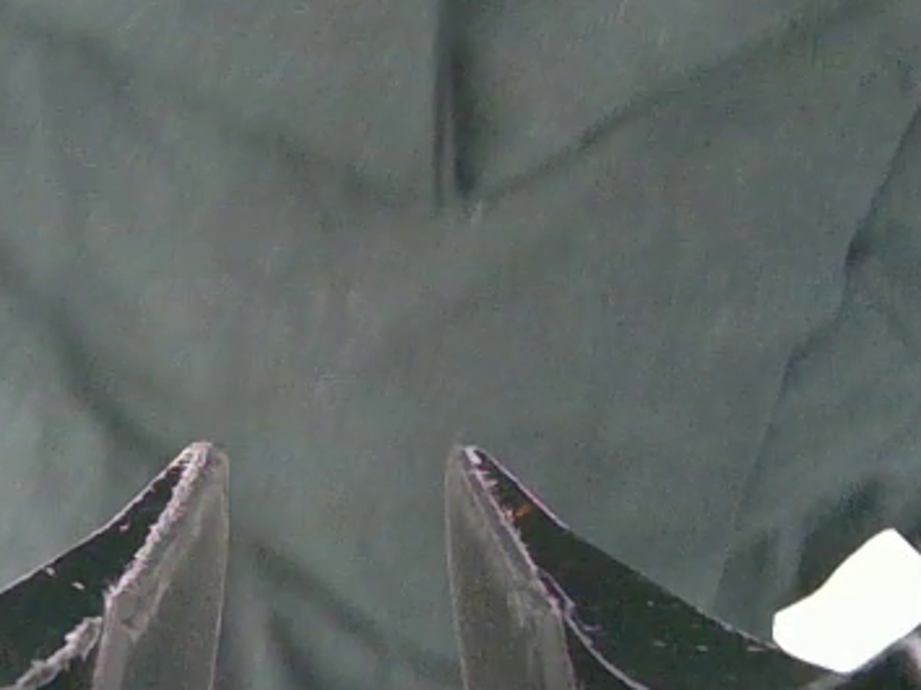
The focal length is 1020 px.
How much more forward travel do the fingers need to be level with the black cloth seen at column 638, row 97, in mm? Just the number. 74
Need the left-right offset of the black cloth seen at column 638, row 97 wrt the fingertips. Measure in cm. 5.6 to the right
